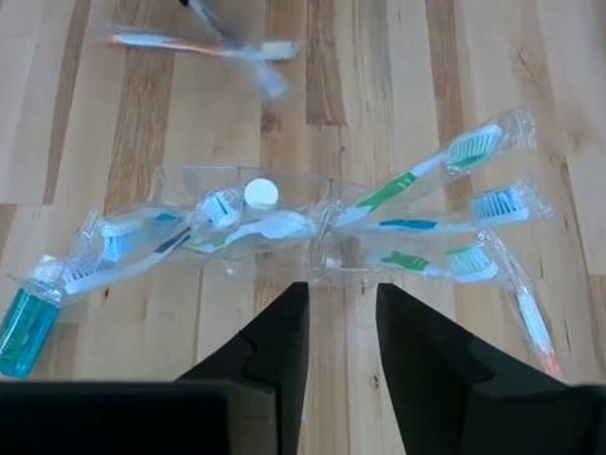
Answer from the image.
Input: How far off is the spot at pixel (x=121, y=127) from the spot at pixel (x=225, y=264)?
A) 16.2 cm
B) 8.6 cm
C) 4.6 cm
Output: A)
Input: depth from camera for the spot at pixel (x=369, y=372)
A) 16.9 cm
B) 33.4 cm
C) 8.5 cm
Output: B)
Input: I need to know: is the spot at pixel (x=121, y=127) over 20 cm from the camera?
A) Yes
B) No
Output: A)
Input: Compute the norm of the vector from the spot at pixel (x=551, y=225) to the spot at pixel (x=369, y=372).
A) 47.2 cm
B) 22.2 cm
Output: B)
Input: If I'm looking through this camera, how far away is the spot at pixel (x=225, y=101)?
A) 67.0 cm
B) 114.5 cm
C) 39.2 cm
D) 195.6 cm
Output: C)
Input: Guess how far the spot at pixel (x=264, y=142) is from the lens.
A) 81.4 cm
B) 38.4 cm
C) 118.6 cm
D) 55.9 cm
Output: B)
